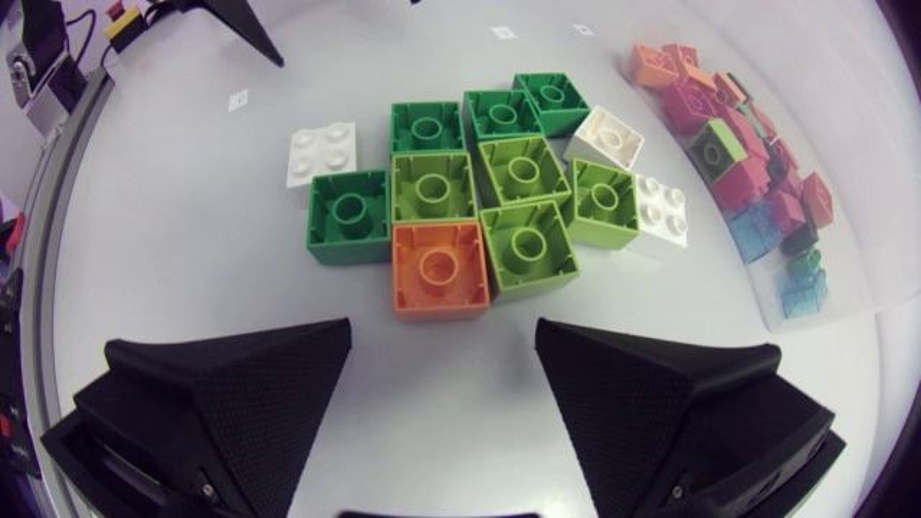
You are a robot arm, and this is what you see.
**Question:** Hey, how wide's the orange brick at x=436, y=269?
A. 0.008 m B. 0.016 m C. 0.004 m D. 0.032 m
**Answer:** D

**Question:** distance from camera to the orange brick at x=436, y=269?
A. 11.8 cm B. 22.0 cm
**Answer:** A

